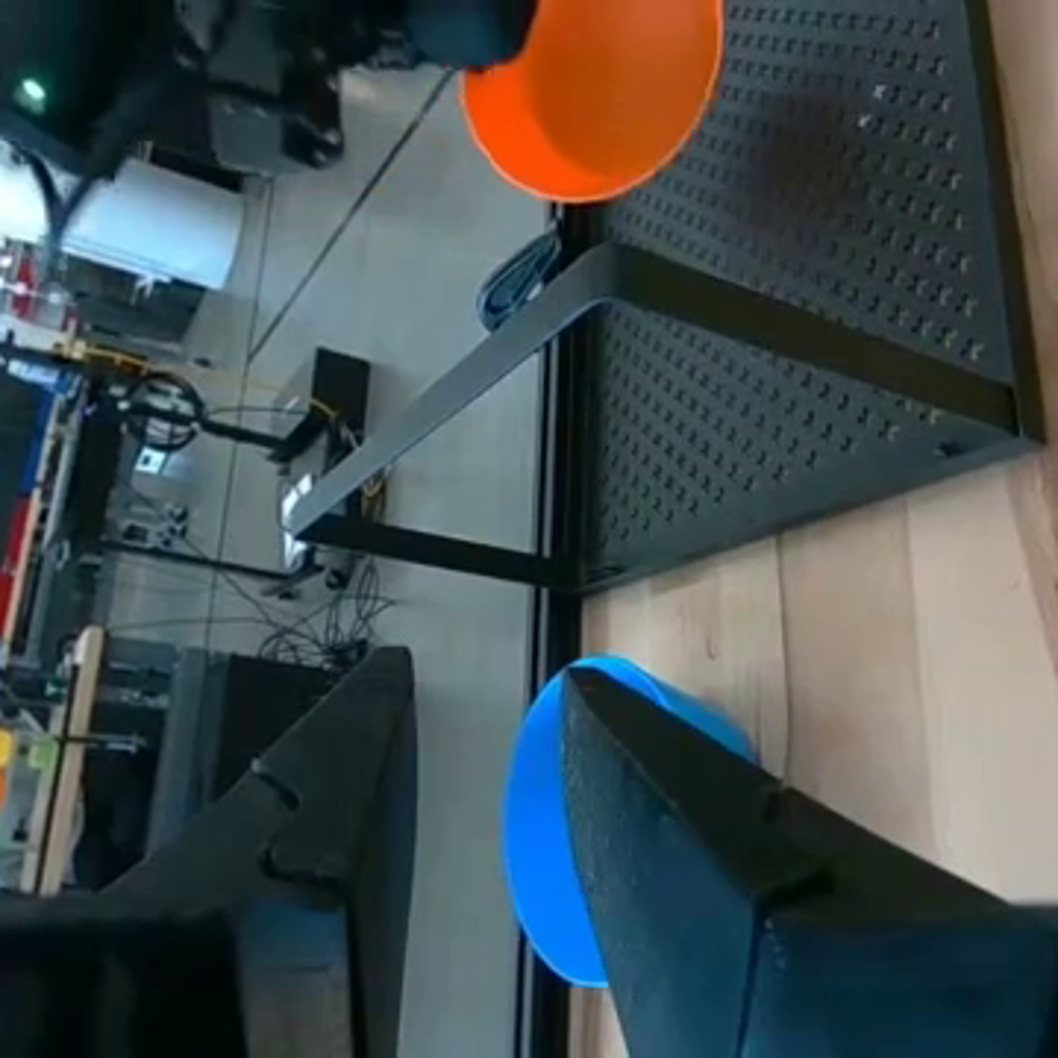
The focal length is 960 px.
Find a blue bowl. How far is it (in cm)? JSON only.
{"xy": [536, 847], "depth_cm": 40.3}
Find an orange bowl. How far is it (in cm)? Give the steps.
Pixel: (589, 107)
Edges: (465, 101), (709, 101)
Size in pixels = 709 − 465 = 244 px
Physical size ≈ 11.0 cm
Depth = focal length × physical size ÷ size in pixels = 960 × 11.0 ÷ 244 = 43.3 cm
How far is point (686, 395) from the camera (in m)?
0.425
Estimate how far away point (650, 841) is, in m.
0.076
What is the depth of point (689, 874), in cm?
6.9
